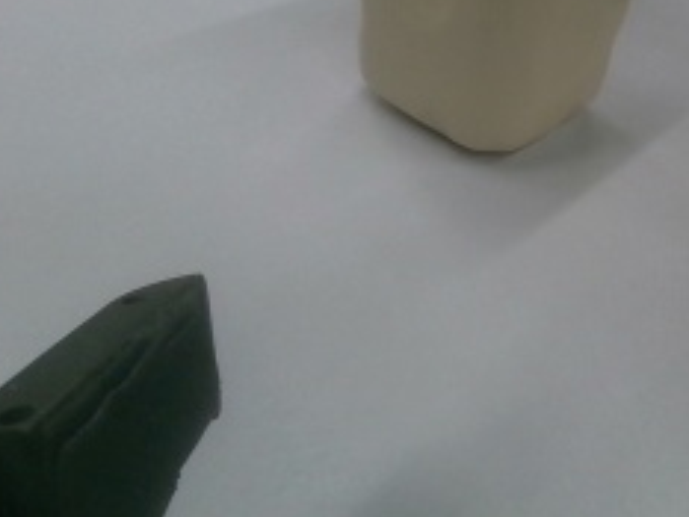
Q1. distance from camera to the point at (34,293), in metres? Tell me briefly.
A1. Approximately 0.192 m.

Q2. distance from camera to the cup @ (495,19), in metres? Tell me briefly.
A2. Approximately 0.193 m.

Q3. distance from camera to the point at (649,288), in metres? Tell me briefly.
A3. Approximately 0.192 m.

